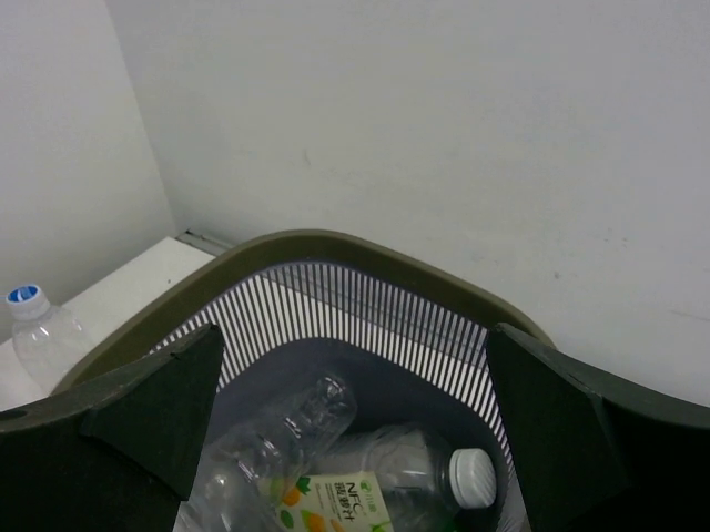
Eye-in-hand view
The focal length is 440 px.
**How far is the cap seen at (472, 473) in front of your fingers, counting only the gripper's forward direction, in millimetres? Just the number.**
11

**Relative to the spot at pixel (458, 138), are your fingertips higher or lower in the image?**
Lower.

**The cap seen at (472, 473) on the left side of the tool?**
Nope.

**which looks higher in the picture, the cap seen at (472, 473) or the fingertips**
The fingertips.

